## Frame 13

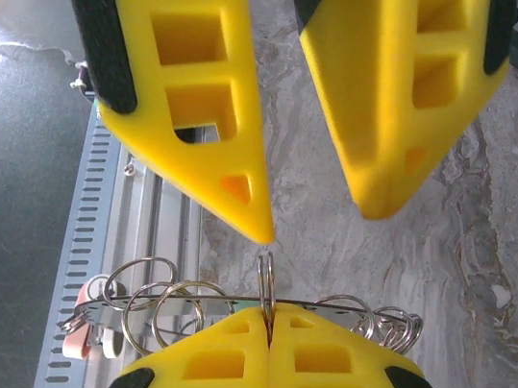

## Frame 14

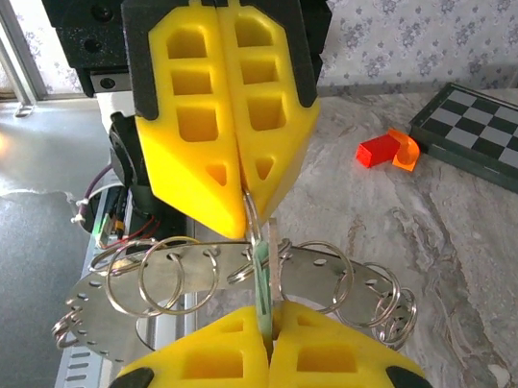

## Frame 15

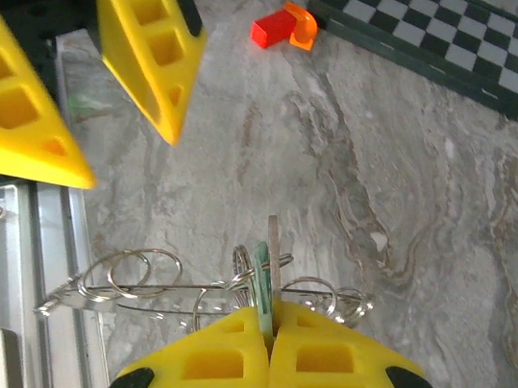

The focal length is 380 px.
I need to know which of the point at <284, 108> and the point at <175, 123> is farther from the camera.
the point at <284, 108>
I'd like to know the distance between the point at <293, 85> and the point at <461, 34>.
271 millimeters
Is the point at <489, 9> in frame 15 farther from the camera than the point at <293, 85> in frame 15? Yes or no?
yes
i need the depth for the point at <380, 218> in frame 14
503 millimeters
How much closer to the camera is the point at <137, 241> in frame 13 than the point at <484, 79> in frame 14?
448 millimeters
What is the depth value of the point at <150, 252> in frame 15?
373 millimeters
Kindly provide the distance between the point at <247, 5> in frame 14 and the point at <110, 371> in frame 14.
365 millimeters
